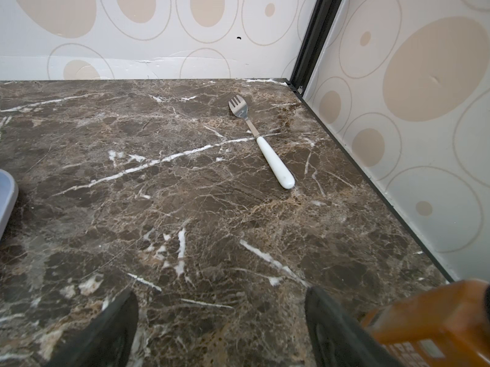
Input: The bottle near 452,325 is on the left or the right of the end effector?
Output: Right
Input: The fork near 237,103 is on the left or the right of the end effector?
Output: Right
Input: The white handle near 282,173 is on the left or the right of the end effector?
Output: Right
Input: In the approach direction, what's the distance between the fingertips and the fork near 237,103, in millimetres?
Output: 264 mm
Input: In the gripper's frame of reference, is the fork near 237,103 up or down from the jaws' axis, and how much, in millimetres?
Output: Up 46 mm
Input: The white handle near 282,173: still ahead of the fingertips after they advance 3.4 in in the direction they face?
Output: Yep
